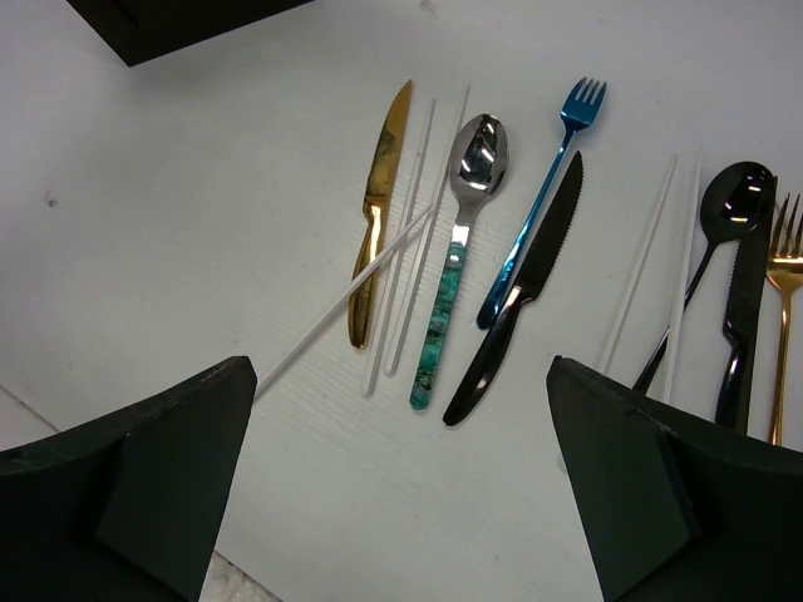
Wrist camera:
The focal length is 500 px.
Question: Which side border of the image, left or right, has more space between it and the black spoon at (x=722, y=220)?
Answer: Left.

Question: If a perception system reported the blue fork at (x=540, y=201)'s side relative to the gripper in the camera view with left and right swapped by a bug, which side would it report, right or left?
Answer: Left.

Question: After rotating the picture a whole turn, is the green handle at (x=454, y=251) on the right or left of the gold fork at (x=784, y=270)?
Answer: Left.

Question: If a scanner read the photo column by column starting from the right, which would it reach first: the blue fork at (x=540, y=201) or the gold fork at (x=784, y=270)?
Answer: The gold fork.

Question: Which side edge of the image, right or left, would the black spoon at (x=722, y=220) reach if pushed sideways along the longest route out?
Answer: Left.

